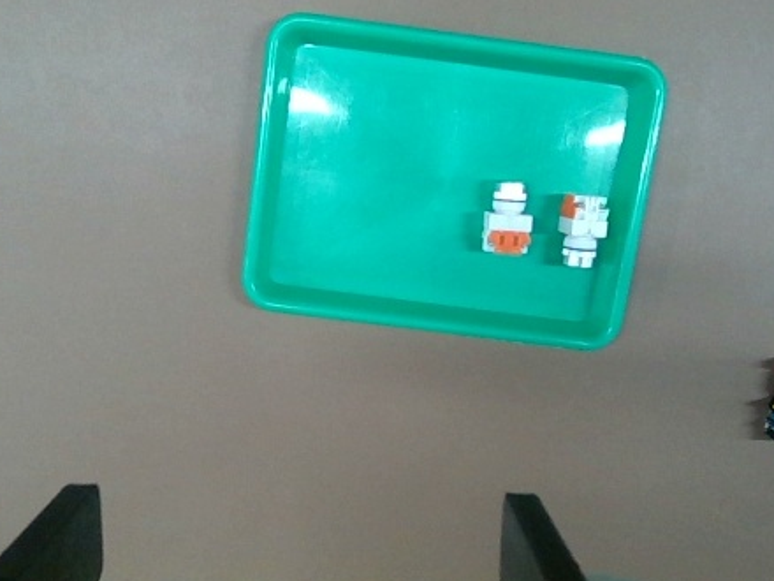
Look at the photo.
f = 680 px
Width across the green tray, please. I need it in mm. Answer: 338 millimeters
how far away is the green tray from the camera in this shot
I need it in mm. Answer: 610 millimeters
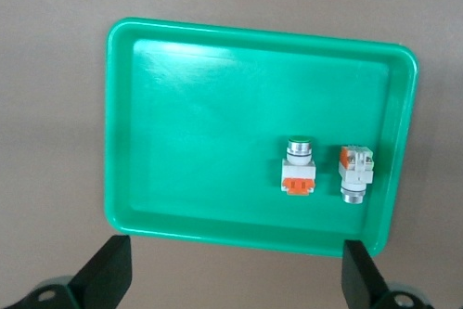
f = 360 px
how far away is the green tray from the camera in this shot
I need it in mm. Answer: 425 millimeters
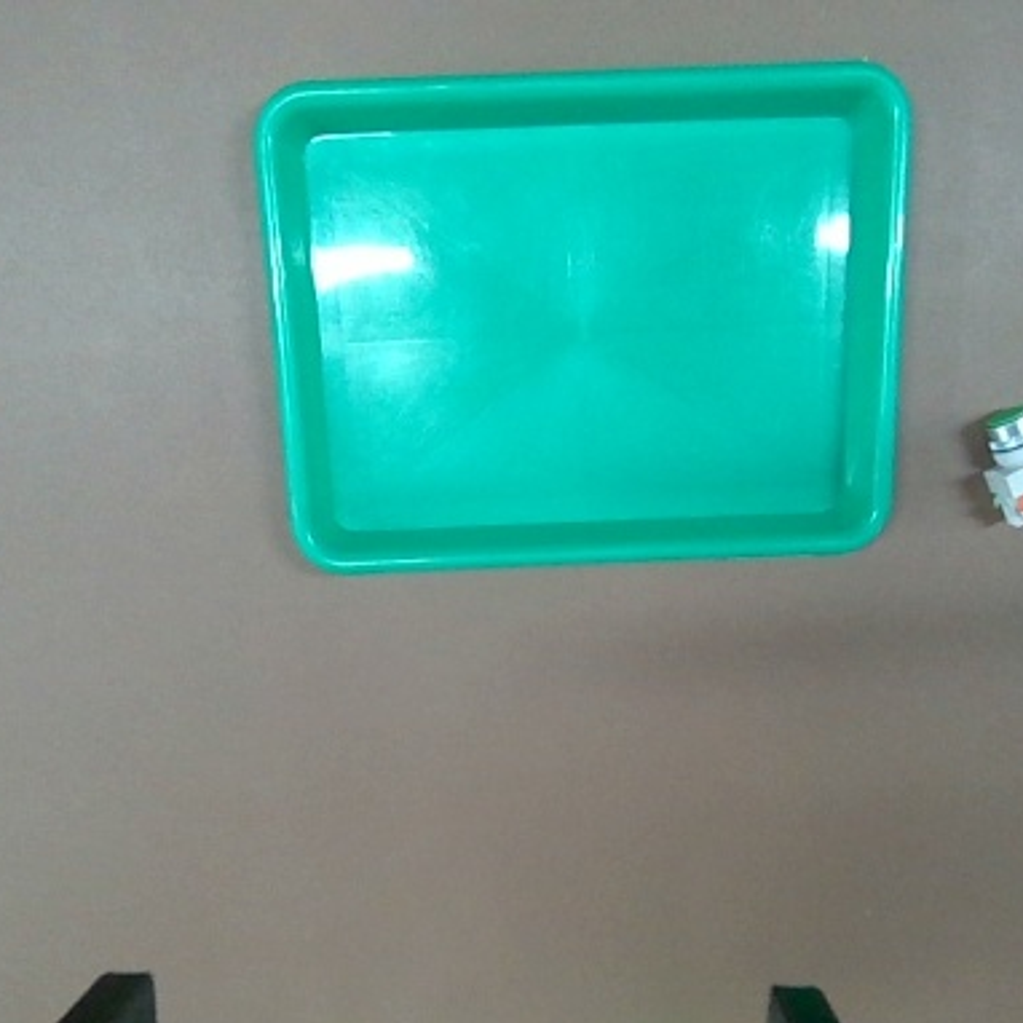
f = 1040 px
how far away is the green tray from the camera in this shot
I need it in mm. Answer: 575 millimeters
